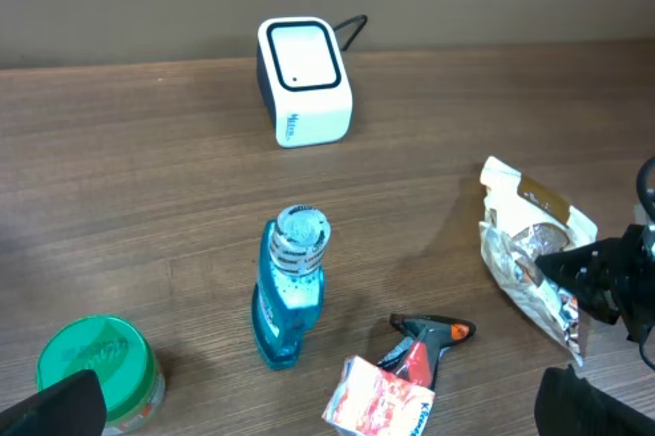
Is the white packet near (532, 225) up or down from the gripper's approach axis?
Down.

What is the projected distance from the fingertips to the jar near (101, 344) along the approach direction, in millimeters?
Roughly 147 mm.

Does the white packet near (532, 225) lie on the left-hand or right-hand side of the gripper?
Right.

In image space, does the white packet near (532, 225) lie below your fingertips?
No.

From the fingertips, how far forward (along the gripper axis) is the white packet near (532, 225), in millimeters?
Roughly 357 mm.

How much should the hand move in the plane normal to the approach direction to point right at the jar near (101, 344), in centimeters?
14.2 cm left, 11.0 cm down.

